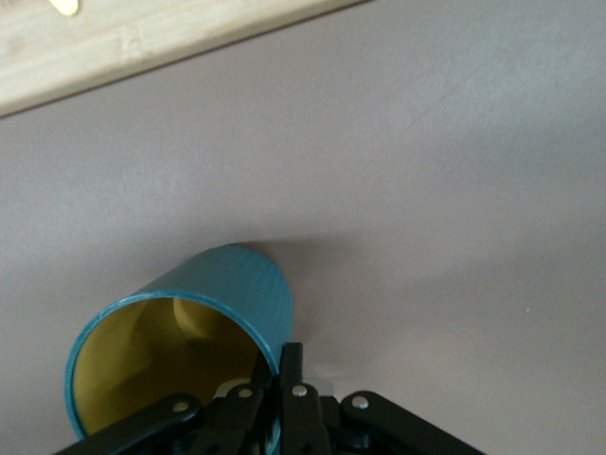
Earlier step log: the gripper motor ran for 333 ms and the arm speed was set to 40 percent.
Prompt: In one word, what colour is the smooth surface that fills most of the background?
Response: Grey.

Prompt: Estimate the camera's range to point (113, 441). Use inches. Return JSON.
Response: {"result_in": 3.7}

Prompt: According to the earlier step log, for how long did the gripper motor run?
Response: The gripper motor ran for 333 ms.

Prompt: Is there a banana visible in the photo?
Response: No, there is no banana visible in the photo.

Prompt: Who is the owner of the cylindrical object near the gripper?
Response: The photo cannot show that.

